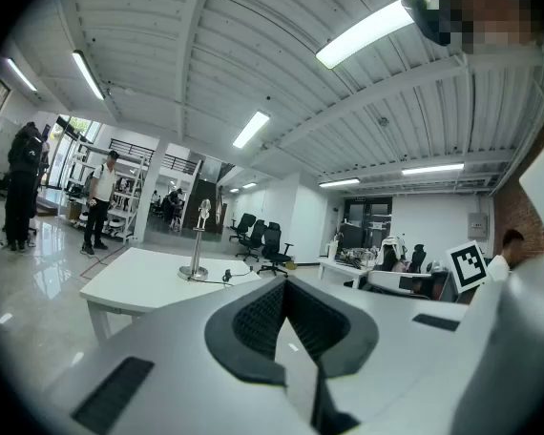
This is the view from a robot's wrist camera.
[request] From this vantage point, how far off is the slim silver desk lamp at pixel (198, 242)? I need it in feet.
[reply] about 2.2 feet
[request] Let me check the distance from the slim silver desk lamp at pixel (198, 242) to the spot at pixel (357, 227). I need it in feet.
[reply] about 7.3 feet
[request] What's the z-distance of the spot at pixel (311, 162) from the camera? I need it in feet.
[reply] about 11.5 feet
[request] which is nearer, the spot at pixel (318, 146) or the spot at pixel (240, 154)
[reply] the spot at pixel (318, 146)
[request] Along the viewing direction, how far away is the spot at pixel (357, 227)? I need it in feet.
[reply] about 6.9 feet
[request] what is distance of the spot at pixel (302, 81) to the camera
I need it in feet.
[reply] about 4.4 feet
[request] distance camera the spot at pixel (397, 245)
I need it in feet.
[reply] about 4.2 feet
